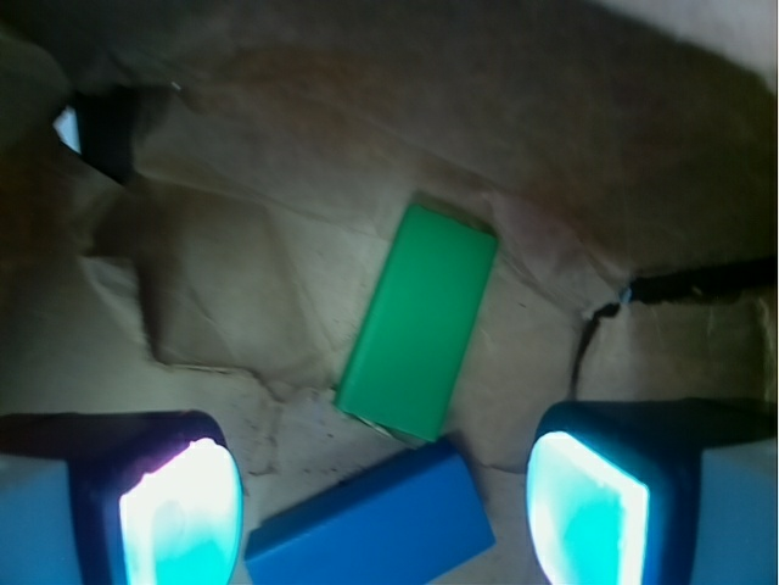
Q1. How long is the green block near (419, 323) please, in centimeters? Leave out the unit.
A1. 6.4

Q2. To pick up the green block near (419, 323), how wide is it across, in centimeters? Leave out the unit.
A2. 3.0

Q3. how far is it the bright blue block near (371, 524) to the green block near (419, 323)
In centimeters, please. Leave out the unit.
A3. 5.6

